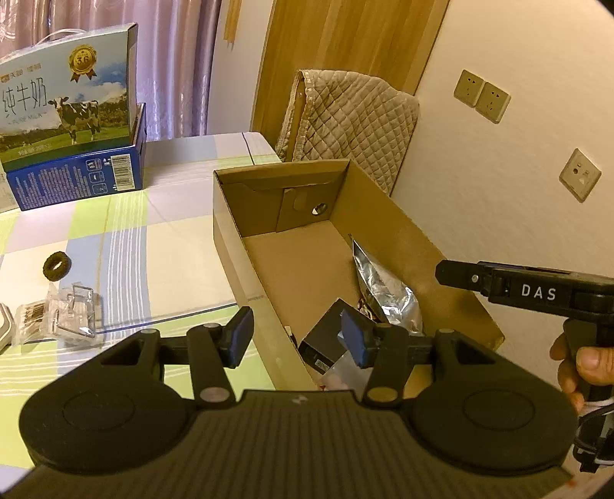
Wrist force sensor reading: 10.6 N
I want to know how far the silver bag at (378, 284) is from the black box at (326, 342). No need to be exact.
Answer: 11 centimetres
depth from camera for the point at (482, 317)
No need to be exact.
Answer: 26 centimetres
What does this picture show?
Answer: It shows an open cardboard box holding a few items on a table with a striped and checked cover, seen past the dark gripper in front, with cartons, small packets and a chair nearby.
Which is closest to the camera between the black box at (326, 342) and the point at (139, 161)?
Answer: the black box at (326, 342)
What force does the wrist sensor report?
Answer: 10.6 N
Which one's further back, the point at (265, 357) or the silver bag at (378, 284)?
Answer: the silver bag at (378, 284)
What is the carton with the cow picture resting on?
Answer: It is resting on a blue box.
